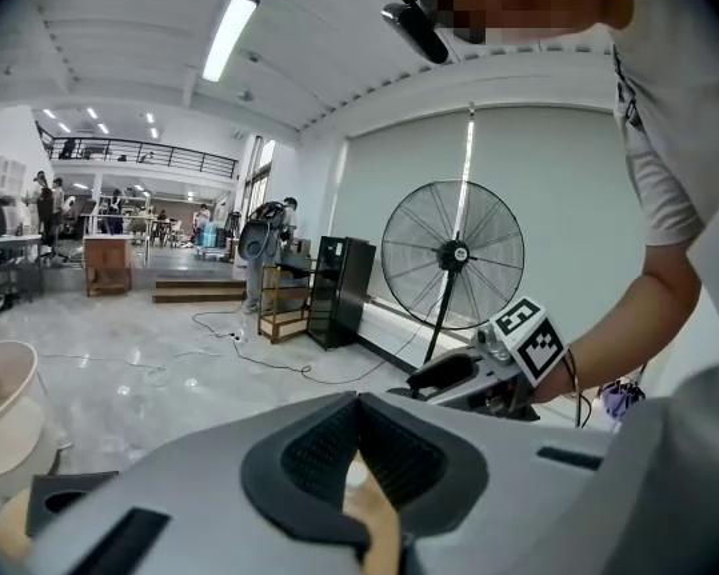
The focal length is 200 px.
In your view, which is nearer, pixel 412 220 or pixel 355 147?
pixel 412 220

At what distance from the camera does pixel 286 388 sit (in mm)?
1222

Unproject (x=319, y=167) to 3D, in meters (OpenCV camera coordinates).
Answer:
(-0.591, -1.801, 2.750)

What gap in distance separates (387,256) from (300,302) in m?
1.714

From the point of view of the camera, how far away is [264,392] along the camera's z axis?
3.717 feet

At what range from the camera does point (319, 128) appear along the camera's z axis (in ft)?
8.885

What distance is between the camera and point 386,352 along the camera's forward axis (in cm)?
193.6

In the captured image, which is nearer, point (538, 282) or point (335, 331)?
point (538, 282)

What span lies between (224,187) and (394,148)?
557.9 cm

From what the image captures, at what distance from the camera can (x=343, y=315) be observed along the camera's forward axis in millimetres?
1909

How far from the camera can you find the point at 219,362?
1.287 m

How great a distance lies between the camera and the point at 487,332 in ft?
0.787

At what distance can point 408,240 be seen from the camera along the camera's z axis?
1042mm

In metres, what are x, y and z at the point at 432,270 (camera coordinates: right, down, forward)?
(0.403, -0.097, 1.077)

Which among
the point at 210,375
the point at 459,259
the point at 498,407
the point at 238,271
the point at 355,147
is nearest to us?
the point at 498,407

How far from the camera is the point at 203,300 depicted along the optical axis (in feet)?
7.546

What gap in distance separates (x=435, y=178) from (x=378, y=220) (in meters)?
0.793

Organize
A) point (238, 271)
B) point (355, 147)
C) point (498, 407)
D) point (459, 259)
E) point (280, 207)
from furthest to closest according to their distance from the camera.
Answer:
point (238, 271) → point (355, 147) → point (280, 207) → point (459, 259) → point (498, 407)

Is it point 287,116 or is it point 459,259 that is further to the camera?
point 287,116

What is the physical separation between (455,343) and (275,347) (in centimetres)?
159.7

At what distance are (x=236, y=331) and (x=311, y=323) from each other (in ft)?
2.500

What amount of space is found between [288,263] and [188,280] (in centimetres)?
158.9

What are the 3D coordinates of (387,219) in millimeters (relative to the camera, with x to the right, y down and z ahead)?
(318, -774, 2224)
